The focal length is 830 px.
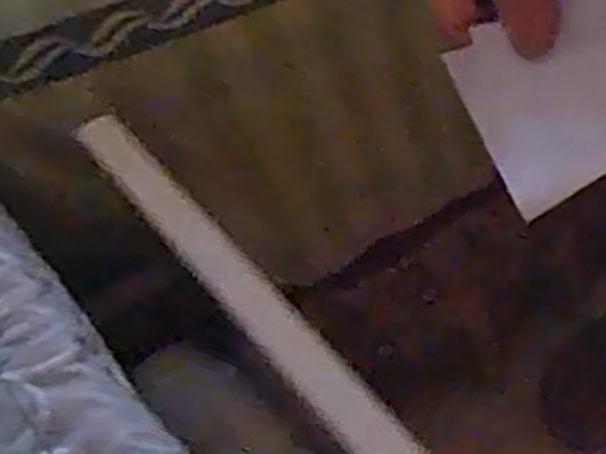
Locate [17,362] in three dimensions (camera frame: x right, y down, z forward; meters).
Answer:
(-0.074, 0.040, 0.269)

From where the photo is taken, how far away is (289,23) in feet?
1.458

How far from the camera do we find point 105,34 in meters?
0.413

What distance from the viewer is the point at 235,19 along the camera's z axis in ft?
1.419

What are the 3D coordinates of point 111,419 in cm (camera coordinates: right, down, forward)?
(-4.7, 5.4, 25.0)

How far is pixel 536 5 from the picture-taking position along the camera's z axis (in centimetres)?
28.1

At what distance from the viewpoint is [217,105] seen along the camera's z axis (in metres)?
0.443

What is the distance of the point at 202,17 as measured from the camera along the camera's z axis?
1.399 ft

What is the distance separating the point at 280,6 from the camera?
0.439 meters

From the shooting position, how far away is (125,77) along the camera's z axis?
0.414 meters

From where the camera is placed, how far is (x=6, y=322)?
11.02 inches

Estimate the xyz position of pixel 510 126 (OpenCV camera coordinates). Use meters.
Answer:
(0.070, -0.034, 0.274)
